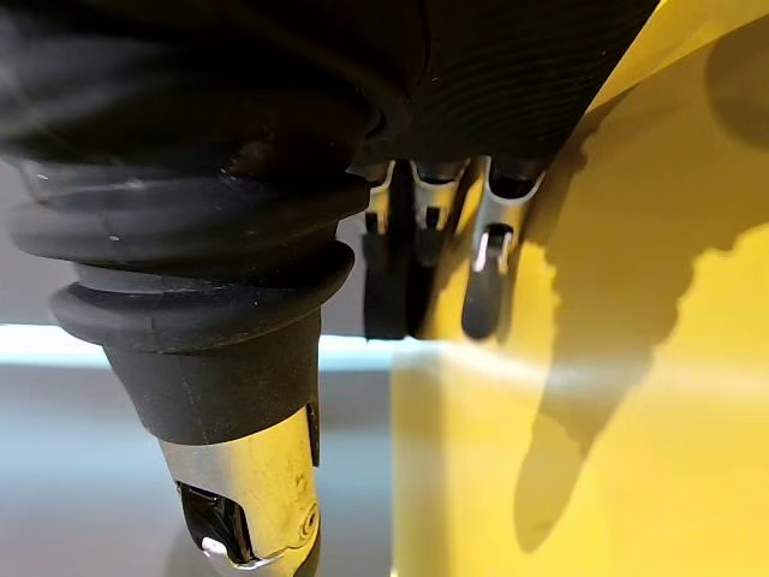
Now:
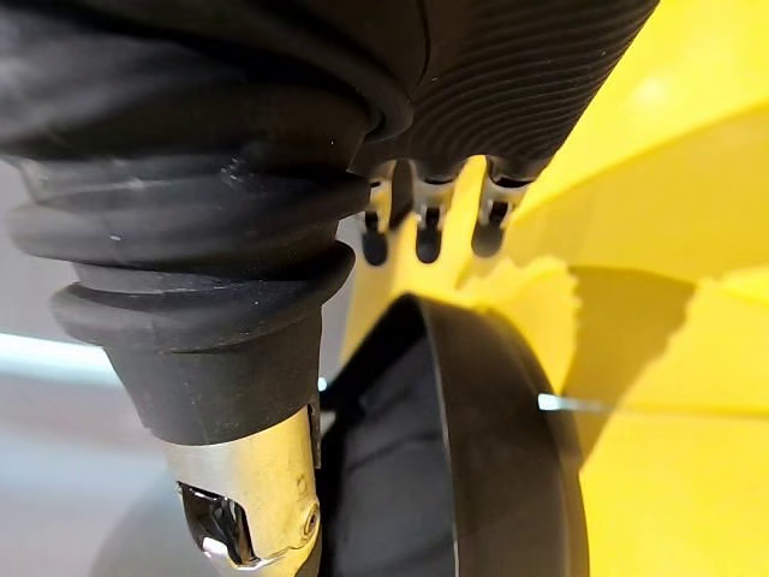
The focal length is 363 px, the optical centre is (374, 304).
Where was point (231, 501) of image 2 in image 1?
moved
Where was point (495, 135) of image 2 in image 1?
on the gripper
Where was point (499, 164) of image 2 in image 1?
on the gripper
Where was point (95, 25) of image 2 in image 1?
on the gripper
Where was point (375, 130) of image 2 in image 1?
on the gripper
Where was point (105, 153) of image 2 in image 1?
on the gripper
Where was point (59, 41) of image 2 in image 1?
on the gripper
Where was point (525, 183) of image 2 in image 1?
on the gripper
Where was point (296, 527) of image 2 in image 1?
on the gripper
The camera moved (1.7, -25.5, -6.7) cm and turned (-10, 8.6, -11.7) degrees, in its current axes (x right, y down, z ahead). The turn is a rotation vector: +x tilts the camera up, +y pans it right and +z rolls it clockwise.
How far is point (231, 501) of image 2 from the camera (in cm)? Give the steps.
In image 1: it moved, so can't triangulate
Depth ~ 8.9 cm
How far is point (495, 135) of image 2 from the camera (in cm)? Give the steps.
In image 1: it moves with the camera, so can't triangulate
Depth ~ 9.2 cm
